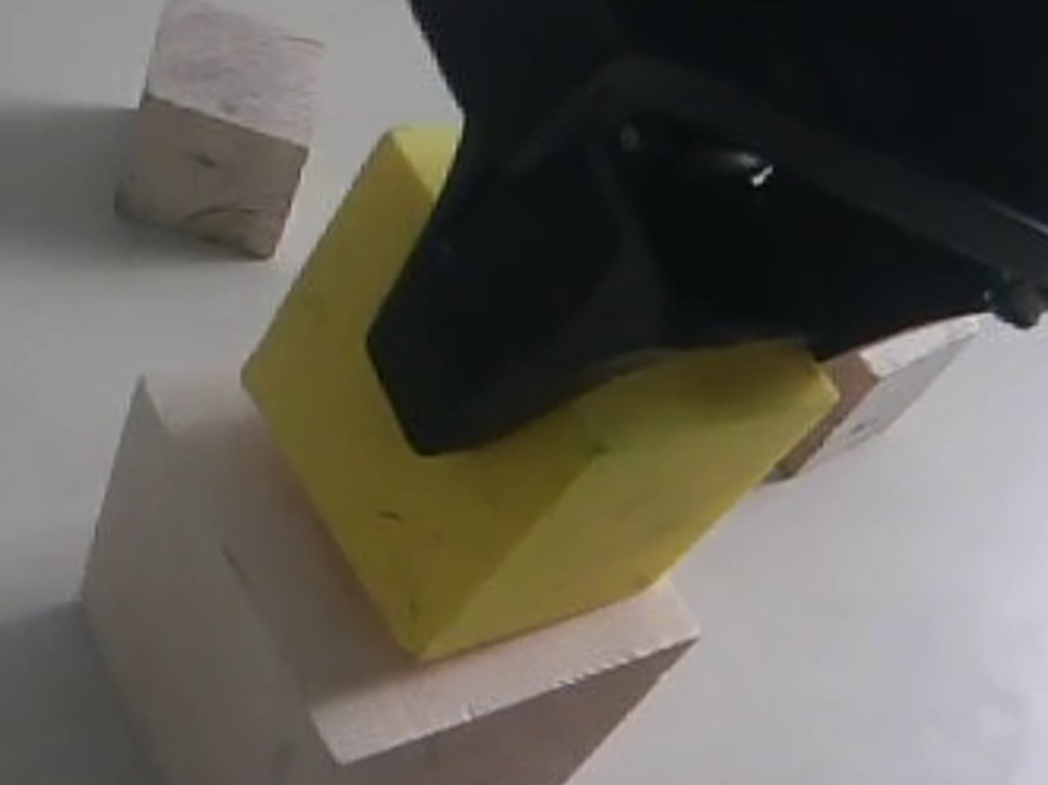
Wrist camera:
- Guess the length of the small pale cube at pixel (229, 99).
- 0.053 m
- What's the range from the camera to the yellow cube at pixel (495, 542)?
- 0.228 m
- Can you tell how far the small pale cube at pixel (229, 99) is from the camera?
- 0.366 m
